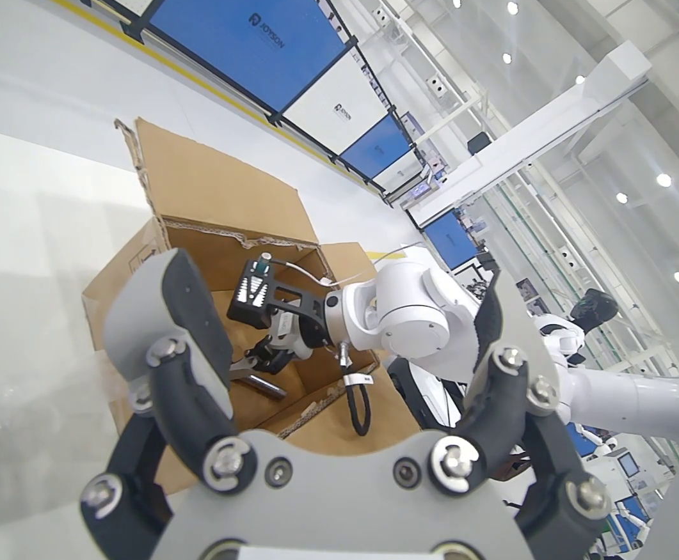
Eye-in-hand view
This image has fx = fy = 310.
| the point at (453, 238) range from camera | 6.5 m. |
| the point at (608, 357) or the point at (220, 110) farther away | The point at (608, 357). |
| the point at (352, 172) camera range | 4.9 m. |
